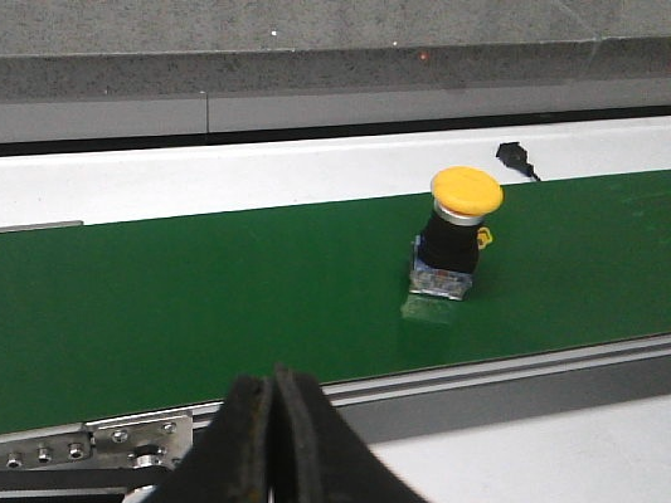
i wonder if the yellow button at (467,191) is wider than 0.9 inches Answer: Yes.
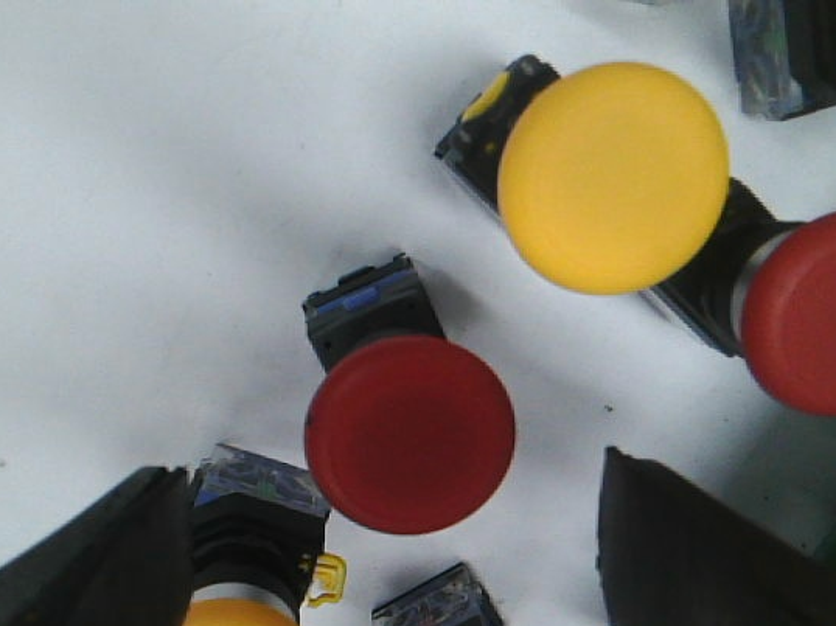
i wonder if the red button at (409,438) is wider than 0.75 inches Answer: Yes.
